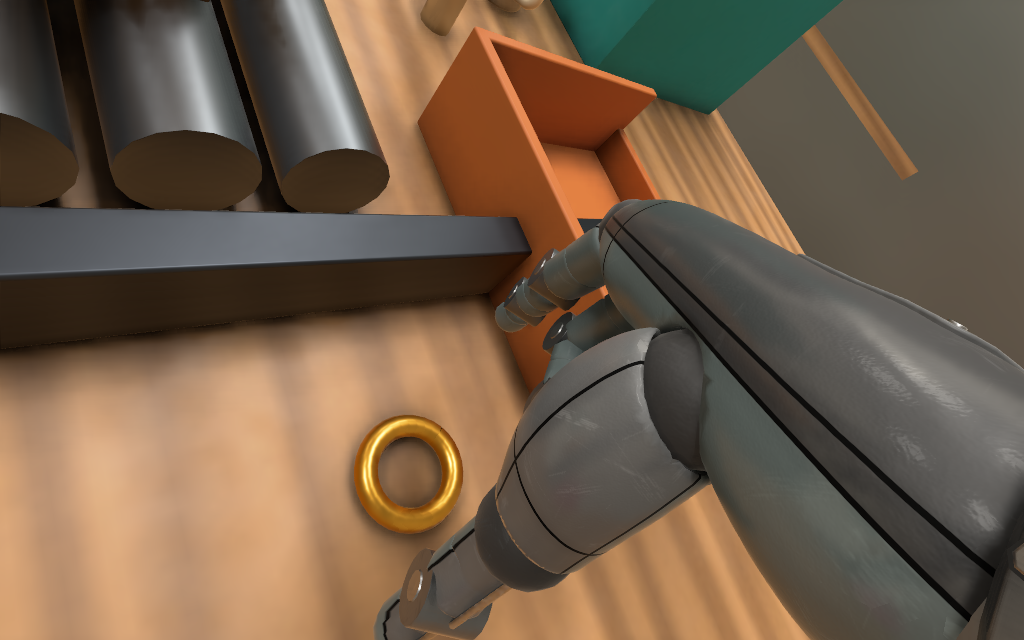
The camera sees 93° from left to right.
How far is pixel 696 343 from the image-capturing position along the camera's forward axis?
0.285 ft

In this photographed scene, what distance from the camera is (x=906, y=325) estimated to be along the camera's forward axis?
68 millimetres

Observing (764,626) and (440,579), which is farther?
(764,626)

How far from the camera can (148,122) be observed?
0.20m

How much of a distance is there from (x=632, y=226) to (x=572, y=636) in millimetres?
248

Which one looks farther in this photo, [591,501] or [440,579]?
[440,579]

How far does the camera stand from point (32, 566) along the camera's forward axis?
0.546 feet

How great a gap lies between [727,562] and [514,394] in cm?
21.6

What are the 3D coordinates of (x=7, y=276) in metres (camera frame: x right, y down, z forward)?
(-0.158, -0.014, 0.153)

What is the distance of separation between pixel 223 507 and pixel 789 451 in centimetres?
22.0

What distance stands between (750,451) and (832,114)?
1.61 metres

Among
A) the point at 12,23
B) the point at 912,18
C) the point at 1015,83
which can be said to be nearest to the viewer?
the point at 12,23

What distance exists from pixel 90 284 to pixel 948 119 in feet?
5.28

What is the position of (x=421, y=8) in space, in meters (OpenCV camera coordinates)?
(-0.086, -0.295, 0.462)

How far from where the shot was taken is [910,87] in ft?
3.94

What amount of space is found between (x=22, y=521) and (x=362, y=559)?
123 millimetres

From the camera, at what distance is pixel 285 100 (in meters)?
0.26

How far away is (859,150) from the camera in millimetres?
1290

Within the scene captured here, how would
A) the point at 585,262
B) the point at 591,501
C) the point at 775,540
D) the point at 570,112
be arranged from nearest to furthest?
the point at 775,540, the point at 591,501, the point at 585,262, the point at 570,112

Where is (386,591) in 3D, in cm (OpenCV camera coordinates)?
(-5.8, 12.6, 22.6)

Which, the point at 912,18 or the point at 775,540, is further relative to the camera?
the point at 912,18

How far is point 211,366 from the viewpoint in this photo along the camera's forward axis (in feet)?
0.74

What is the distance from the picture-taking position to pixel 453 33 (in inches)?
18.74
